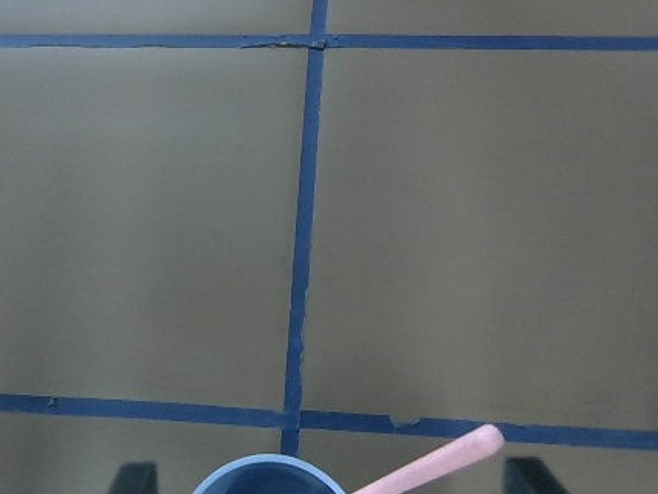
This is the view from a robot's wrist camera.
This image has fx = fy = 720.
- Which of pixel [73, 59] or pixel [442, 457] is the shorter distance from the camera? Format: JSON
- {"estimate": "pixel [442, 457]"}
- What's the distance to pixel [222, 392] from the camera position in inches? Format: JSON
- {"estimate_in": 16.0}
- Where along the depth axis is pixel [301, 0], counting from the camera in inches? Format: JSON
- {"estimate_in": 18.5}
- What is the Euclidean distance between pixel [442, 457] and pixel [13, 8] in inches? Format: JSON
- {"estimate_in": 16.6}
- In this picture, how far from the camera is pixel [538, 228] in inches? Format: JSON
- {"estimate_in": 16.9}
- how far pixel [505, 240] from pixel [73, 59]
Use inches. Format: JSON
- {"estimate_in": 11.8}
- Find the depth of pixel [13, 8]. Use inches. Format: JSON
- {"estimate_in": 18.8}
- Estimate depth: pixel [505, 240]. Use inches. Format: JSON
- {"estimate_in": 16.8}
